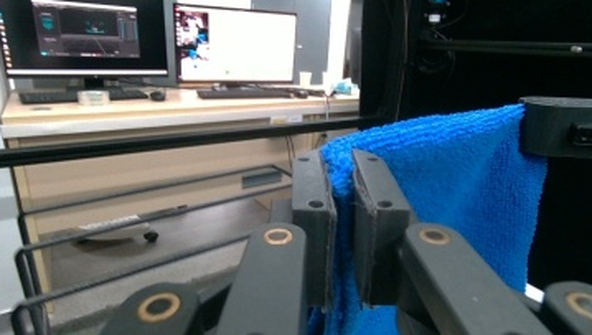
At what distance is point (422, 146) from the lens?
0.12 m

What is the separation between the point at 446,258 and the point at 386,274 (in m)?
0.02

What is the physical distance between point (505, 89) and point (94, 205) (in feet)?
5.17

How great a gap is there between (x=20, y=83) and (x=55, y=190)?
55.7 cm

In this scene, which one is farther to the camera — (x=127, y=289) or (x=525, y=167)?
(x=127, y=289)

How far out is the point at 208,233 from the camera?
6.274ft

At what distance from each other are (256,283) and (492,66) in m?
1.53

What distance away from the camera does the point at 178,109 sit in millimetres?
1381

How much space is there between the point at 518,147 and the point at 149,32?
1723 millimetres

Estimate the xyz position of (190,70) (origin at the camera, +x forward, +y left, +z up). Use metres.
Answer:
(1.708, 0.506, 0.467)

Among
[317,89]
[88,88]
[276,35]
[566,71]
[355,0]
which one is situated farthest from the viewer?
[355,0]

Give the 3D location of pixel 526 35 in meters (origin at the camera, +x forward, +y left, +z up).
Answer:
(1.214, -0.799, 0.457)

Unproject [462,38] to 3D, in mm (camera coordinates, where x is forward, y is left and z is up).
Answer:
(1402, -662, 512)

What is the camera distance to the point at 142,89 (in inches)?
63.10

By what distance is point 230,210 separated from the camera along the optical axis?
7.166ft

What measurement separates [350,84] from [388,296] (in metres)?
2.00

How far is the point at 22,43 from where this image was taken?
135.5 cm

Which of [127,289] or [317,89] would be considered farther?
[317,89]

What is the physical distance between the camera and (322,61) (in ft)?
17.36

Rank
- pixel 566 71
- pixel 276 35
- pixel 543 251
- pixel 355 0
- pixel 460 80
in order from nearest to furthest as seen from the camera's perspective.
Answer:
pixel 566 71 < pixel 543 251 < pixel 460 80 < pixel 276 35 < pixel 355 0

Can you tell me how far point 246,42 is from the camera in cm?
178.3

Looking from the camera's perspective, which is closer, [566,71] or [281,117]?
[566,71]

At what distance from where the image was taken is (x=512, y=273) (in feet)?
0.58
